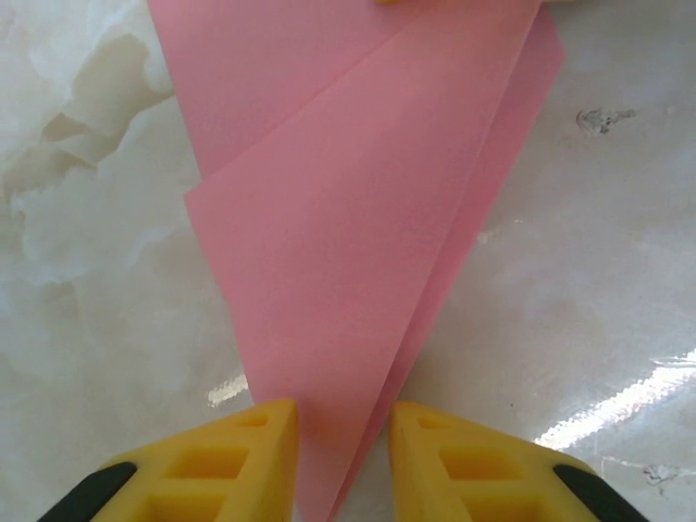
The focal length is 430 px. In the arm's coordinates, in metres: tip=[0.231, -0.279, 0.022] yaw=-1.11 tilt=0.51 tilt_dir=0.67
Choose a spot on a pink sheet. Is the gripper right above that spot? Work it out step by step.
Pink sheet: pixel (342, 207)
Spot straight below the gripper: (350, 405)
Error right in the picture ≈ -0.002 m
Error up in the picture ≈ 0.049 m
Picture right, in the arm's axes = (cos(yaw), sin(yaw)) = (cos(-1.11), sin(-1.11)) = (0.445, -0.896)
Picture up, in the arm's axes = (-sin(yaw), cos(yaw)) = (0.896, 0.445)
Move = error right * picture right + error up * picture up = -0.002 * (0.445, -0.896) + 0.049 * (0.896, 0.445) = (0.043, 0.024) m
Goal = tip + move = (0.231, -0.279) + (0.043, 0.024) = (0.274, -0.255) m
Length of the move = sqrt(0.043^2 + 0.024^2) = 0.049 m
Lined up (within 0.02 m)? 0.049 >= 0.02, so no
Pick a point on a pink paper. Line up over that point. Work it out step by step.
Pink paper: pixel (322, 227)
Spot straight below the gripper: (350, 405)
Error right in the picture ≈ -0.007 m
Error up in the picture ≈ 0.044 m
Picture right, in the arm's axes = (cos(yaw), sin(yaw)) = (cos(-1.11), sin(-1.11)) = (0.445, -0.896)
Picture up, in the arm's axes = (-sin(yaw), cos(yaw)) = (0.896, 0.445)
Move = error right * picture right + error up * picture up = -0.007 * (0.445, -0.896) + 0.044 * (0.896, 0.445) = (0.036, 0.026) m
Goal = tip + move = (0.231, -0.279) + (0.036, 0.026) = (0.267, -0.253) m
Length of the move = sqrt(0.036^2 + 0.026^2) = 0.044 m
Lined up already (within 0.02 m)? 0.044 >= 0.02, so no
